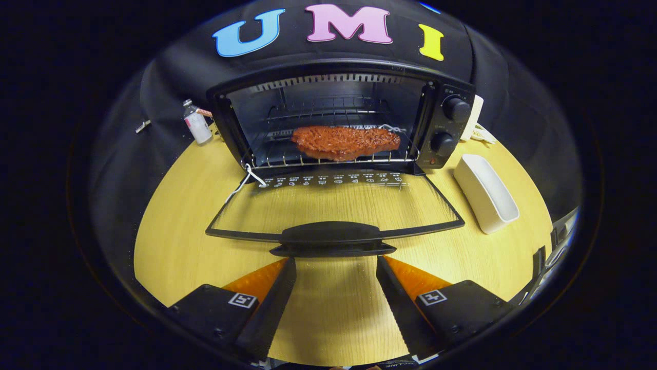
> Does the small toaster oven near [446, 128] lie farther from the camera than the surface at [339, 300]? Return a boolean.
True
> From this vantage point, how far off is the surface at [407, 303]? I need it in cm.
~7 centimetres.
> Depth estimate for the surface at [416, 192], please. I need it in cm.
~23 centimetres.
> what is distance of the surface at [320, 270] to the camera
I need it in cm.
~16 centimetres.
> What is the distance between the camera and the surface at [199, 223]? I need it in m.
~0.21 metres.
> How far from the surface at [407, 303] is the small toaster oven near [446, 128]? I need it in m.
~0.23 metres.
